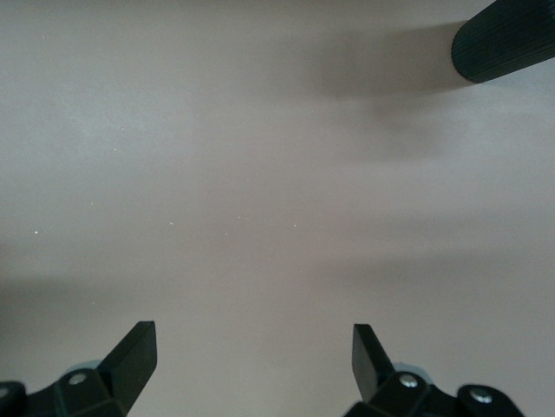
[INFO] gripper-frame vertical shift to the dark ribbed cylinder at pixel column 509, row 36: up: 9.2 inches
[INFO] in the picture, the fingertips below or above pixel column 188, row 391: above
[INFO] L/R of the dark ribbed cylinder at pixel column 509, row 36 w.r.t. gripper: right
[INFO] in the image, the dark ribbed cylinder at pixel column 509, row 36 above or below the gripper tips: above
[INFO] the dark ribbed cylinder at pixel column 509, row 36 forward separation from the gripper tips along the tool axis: 9.9 inches
